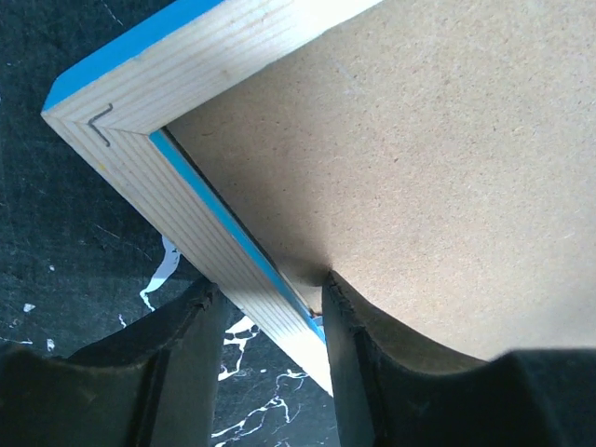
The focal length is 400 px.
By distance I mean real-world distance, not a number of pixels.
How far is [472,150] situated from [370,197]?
3.3 cm

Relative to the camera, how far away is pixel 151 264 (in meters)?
0.135

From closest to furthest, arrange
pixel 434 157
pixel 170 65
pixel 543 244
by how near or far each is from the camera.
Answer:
1. pixel 170 65
2. pixel 434 157
3. pixel 543 244

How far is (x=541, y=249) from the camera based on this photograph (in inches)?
6.68

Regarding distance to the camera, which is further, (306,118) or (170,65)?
(306,118)

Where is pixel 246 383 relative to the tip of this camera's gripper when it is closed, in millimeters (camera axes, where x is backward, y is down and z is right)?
(-59, 64, -18)

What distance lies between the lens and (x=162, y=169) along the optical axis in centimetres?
9.0

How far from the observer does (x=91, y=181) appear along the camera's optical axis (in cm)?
10.9

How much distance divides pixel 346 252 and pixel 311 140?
50mm

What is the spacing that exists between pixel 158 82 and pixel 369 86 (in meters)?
0.051

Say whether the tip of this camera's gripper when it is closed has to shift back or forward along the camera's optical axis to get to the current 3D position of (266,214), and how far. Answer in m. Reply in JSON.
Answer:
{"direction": "back", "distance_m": 0.026}

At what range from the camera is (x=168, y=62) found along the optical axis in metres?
0.075

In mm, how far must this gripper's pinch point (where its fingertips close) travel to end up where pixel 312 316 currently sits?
25

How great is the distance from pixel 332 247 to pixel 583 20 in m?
0.091

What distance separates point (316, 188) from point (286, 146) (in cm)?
1.8

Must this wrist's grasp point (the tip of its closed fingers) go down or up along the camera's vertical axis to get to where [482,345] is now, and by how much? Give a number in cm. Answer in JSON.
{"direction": "down", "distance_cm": 4.7}

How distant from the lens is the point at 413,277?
0.162 meters

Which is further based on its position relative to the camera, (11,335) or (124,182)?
(11,335)

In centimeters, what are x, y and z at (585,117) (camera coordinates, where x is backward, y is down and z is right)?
(-12.5, -3.2, 8.7)

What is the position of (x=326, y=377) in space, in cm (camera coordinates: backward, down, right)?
(-17.8, 6.8, 1.2)

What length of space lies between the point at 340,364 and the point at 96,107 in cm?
7.9

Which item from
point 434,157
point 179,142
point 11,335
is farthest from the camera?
point 11,335

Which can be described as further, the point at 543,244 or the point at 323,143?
the point at 543,244

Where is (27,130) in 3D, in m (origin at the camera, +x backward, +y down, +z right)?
(-0.096, -0.023, -0.067)

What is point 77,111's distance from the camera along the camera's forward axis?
0.251 ft

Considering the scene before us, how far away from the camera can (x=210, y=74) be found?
78 mm

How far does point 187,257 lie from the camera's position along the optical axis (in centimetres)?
11.0
